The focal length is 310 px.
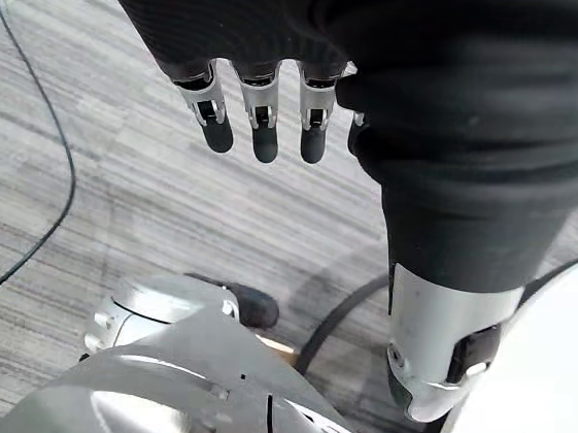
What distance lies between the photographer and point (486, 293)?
0.065 meters

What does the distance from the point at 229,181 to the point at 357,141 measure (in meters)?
0.544

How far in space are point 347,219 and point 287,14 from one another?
1.910 ft

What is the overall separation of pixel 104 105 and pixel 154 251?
27.8 cm

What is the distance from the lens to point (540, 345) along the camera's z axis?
0.253 m

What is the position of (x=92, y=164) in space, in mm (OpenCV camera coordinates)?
(-340, -89, 556)

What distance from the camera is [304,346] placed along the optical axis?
552 millimetres

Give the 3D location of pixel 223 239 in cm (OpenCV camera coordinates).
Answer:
(-12.0, 4.3, 57.1)

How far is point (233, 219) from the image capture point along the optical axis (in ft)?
1.917

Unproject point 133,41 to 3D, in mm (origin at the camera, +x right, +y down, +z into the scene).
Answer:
(-295, -330, 623)

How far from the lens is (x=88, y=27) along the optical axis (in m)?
0.610

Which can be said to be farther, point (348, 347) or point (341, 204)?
point (341, 204)

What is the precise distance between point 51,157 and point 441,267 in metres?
0.656

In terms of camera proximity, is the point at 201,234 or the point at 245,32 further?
the point at 201,234

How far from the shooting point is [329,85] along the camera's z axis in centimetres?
14.6

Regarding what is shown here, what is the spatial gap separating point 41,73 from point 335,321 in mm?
685

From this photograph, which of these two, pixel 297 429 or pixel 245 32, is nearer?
pixel 245 32

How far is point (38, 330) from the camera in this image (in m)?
0.488

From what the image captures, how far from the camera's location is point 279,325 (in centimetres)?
55.5

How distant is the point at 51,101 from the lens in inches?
22.27

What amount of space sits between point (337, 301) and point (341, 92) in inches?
21.88

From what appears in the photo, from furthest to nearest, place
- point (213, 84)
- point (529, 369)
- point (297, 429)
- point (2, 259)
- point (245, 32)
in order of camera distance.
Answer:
point (2, 259), point (529, 369), point (213, 84), point (297, 429), point (245, 32)

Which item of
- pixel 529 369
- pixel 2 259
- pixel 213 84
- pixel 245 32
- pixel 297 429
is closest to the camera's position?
pixel 245 32
